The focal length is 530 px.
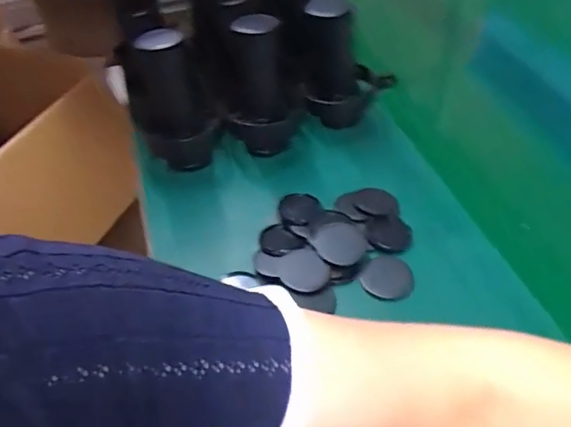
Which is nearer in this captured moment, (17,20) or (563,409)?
(563,409)

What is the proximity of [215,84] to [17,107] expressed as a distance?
1.212 feet

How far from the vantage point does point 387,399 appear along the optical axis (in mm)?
262

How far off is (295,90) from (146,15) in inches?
8.60

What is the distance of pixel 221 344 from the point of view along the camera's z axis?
0.208m

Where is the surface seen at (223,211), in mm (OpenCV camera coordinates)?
(-78, -2, 661)

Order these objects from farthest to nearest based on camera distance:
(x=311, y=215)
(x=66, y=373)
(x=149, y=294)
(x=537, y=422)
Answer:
1. (x=311, y=215)
2. (x=537, y=422)
3. (x=149, y=294)
4. (x=66, y=373)

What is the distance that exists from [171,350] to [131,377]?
1.7cm

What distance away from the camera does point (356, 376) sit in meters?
0.262

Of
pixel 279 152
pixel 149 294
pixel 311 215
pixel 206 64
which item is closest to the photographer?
pixel 149 294

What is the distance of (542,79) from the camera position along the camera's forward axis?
178.6cm

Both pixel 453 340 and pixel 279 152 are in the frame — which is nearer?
pixel 453 340

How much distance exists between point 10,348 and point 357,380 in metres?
0.160

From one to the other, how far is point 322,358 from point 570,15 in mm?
1699

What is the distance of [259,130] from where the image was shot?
634 mm

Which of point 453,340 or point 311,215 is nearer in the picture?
point 453,340

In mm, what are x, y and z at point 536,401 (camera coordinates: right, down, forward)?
(130, 97, 272)

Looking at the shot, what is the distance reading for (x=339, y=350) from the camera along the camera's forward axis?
0.266 meters

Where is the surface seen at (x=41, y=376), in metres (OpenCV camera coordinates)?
(-0.079, 0.053, 0.171)

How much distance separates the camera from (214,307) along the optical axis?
0.710 ft

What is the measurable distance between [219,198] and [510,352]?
0.431m

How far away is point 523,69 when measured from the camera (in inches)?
72.12

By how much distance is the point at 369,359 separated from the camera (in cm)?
27.1
